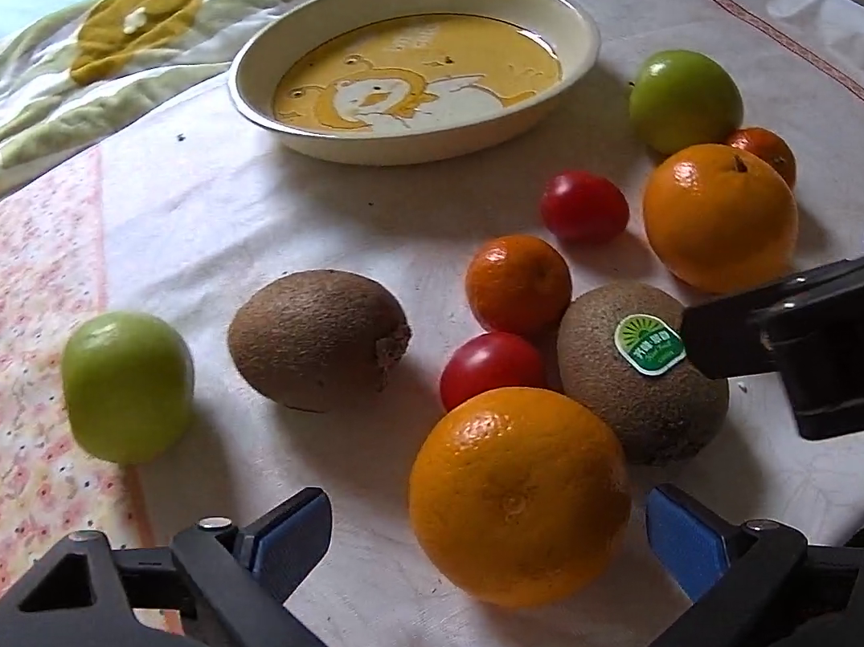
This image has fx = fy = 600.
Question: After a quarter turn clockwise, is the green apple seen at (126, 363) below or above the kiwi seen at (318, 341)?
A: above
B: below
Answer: A

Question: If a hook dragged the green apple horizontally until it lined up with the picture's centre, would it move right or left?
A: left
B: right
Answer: B

